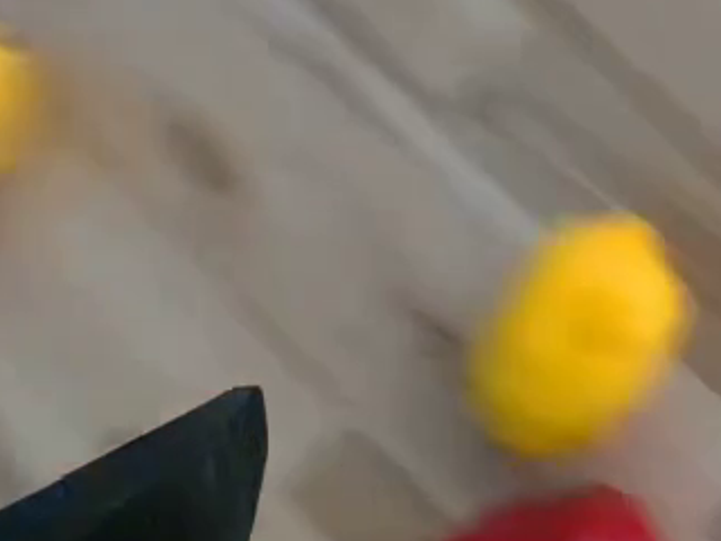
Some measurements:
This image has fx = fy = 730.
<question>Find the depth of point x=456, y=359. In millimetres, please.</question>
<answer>238</answer>
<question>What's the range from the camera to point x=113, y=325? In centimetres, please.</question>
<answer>29.7</answer>
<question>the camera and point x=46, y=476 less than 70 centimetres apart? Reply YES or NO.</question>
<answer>YES</answer>
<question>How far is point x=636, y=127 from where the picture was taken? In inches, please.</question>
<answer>8.3</answer>
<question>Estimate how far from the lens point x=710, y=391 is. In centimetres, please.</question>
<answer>20.5</answer>
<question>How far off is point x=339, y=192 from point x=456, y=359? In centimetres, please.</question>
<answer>6.9</answer>
